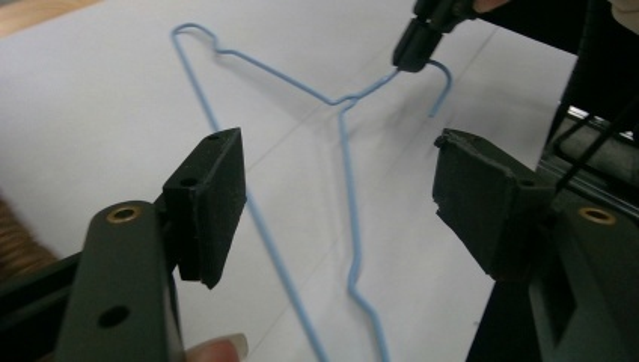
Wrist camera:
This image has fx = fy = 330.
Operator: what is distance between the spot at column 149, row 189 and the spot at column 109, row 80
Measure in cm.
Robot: roughly 13.9 cm
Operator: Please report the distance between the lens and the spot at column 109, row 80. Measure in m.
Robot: 0.307 m, roughly.
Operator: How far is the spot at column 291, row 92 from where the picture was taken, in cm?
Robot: I'd estimate 32.7 cm.
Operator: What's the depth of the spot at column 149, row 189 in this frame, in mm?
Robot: Somewhere near 245 mm.
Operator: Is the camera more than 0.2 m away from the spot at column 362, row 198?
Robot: yes
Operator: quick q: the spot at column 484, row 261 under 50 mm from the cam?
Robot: no
